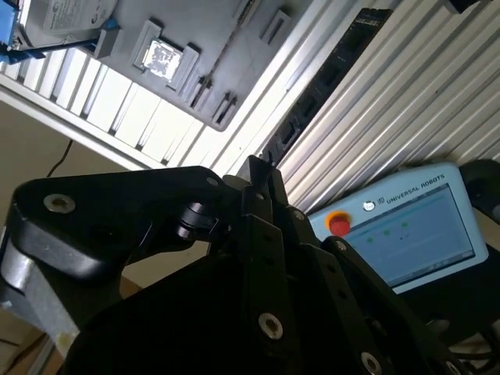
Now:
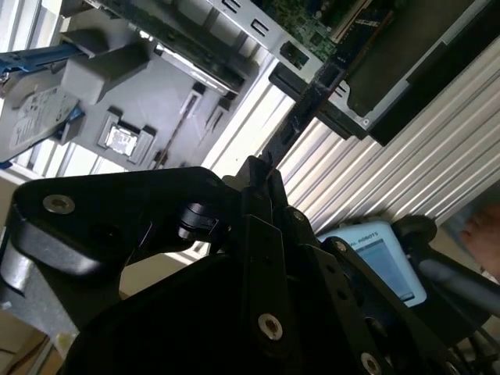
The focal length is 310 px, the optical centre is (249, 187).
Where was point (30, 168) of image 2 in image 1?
[54, 100]
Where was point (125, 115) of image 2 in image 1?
[167, 28]
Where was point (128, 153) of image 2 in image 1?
[168, 76]
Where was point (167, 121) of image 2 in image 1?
[217, 33]
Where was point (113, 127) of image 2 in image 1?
[154, 42]
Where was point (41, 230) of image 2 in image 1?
on the gripper
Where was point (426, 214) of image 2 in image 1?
[493, 158]
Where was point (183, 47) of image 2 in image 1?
out of view
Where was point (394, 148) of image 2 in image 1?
[469, 74]
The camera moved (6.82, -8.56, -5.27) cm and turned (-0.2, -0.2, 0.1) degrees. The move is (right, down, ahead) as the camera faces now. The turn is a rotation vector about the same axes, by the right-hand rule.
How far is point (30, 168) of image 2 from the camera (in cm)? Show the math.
In image 1: (54, 100)
Lens distortion: small
With the camera's turn undone = (54, 100) rotated by (0.2, 0.2, -0.1) degrees = (55, 99)
Shift in y = 99 - 168 = -69 px
Pixels from centre = 99 - 187 = -88 px
Depth = (focal length * move down - pixels from centre * move ahead) / shift = (310 * (-8.56) - (-88) * (-5.27)) / (-69) = (-2653.6 - 463.76) / (-69) = -3117.36 / (-69) = 45.2 cm
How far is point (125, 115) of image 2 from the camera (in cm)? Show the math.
In image 1: (167, 28)
Lens distortion: small
With the camera's turn undone = (167, 28) rotated by (0.2, 0.2, -0.1) degrees = (168, 27)
Shift in y = 27 - 115 = -88 px
Pixels from centre = 27 - 187 = -160 px
Depth = (focal length * move down - pixels from centre * move ahead) / shift = (310 * (-8.56) - (-160) * (-5.27)) / (-88) = (-2653.6 - 843.2) / (-88) = -3496.8 / (-88) = 39.7 cm
